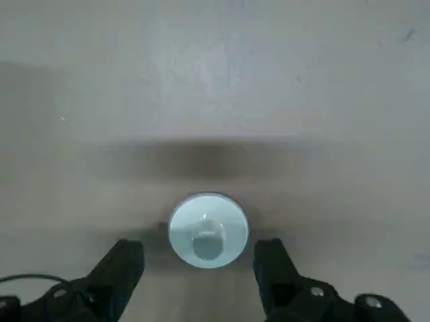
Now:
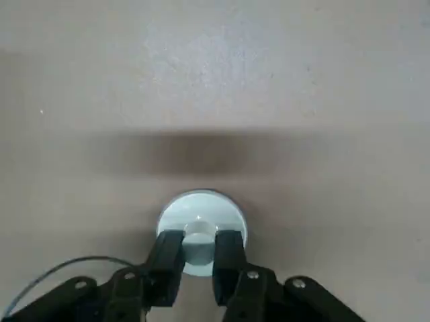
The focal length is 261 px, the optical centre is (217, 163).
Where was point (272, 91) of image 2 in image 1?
[268, 101]
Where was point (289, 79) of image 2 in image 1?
[283, 90]
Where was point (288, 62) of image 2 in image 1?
[282, 75]
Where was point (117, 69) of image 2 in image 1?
[128, 86]
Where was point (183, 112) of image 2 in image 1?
[189, 122]
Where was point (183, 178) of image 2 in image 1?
[190, 182]
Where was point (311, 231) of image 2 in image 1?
[309, 228]
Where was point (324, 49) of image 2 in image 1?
[314, 62]
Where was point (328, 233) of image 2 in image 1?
[325, 229]
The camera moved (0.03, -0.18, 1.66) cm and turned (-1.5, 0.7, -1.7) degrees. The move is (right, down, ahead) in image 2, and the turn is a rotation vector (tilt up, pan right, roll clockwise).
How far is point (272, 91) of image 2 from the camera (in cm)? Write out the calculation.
In image 1: (268, 101)
Lens distortion: small
With the camera's turn undone = (268, 101) rotated by (1.5, -0.7, 1.7) degrees = (267, 95)
Disparity in x = 267 - 272 = -5 px, too small to triangulate
Depth by eye ≈ 16.4 cm
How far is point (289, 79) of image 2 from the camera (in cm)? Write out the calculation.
In image 1: (283, 90)
Lens distortion: small
With the camera's turn undone = (283, 90) rotated by (1.5, -0.7, 1.7) degrees = (282, 85)
Disparity in x = 282 - 289 = -7 px, too small to triangulate
Depth by eye ≈ 16.3 cm
